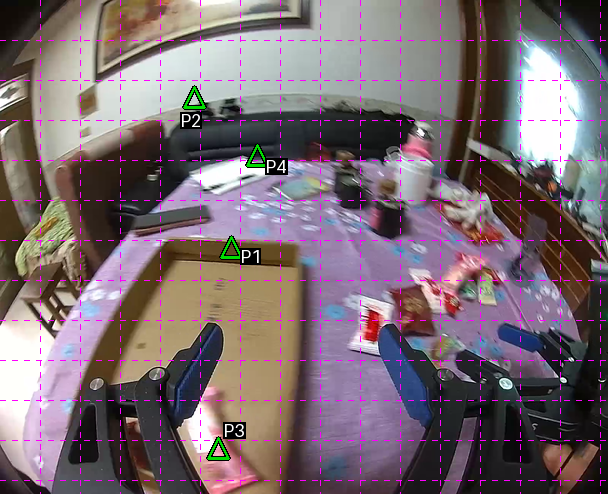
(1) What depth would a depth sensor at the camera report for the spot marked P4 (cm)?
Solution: 134.8 cm
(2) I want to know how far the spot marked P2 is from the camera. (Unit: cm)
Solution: 128.7 cm
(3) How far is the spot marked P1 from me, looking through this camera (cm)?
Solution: 30.7 cm
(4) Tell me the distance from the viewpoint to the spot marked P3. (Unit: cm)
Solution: 12.9 cm
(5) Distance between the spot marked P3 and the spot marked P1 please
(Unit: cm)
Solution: 24.4 cm
